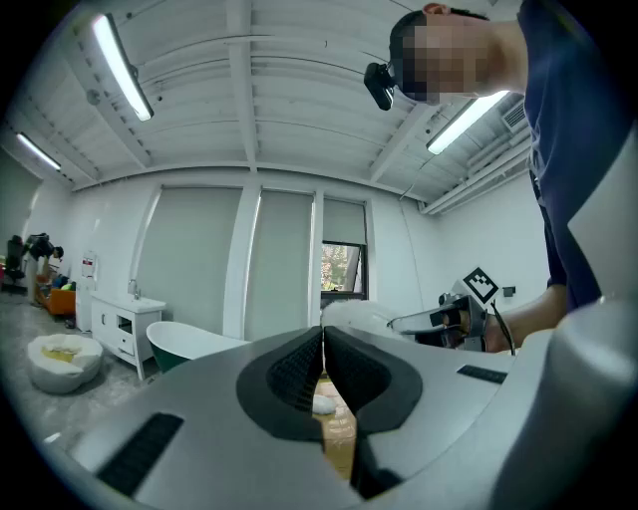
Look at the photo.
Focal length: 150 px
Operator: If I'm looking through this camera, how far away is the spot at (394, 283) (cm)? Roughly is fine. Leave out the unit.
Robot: 197
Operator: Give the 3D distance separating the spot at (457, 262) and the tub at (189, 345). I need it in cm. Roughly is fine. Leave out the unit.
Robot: 400
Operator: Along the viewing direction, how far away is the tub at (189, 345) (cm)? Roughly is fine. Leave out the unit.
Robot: 114
